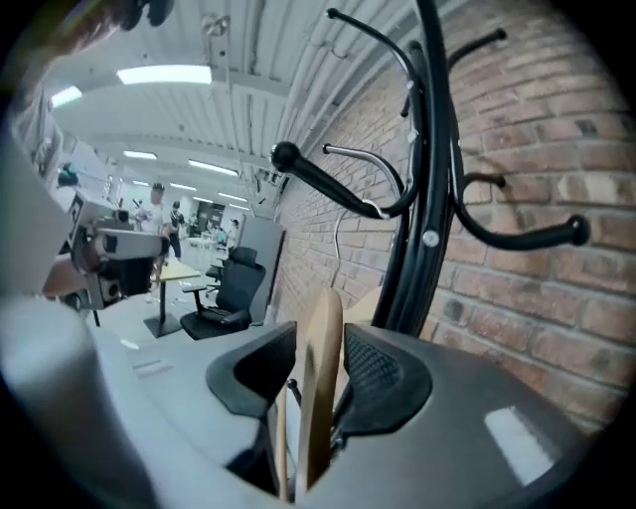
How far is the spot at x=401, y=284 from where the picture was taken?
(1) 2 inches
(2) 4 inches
2
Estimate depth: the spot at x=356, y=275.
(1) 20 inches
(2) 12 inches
1
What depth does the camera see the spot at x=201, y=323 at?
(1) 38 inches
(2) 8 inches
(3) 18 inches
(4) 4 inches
1
